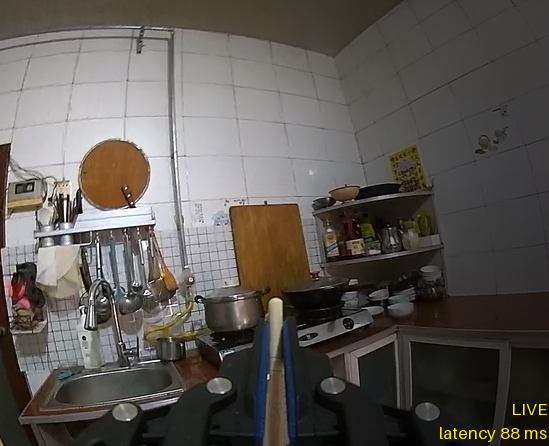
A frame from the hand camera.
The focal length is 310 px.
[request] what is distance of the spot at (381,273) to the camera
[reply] 1.93m or so.
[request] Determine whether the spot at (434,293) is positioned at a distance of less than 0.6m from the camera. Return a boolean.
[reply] false
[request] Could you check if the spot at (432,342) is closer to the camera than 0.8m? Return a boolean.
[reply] false
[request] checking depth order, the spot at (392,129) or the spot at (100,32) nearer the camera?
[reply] That would be the spot at (100,32).
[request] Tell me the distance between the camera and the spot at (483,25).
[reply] Maybe 1.16m.
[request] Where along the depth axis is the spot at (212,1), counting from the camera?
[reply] I'd say 1.50m.
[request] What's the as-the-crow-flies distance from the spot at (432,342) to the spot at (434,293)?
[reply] roughly 0.54m
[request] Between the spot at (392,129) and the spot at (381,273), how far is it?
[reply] ~0.97m
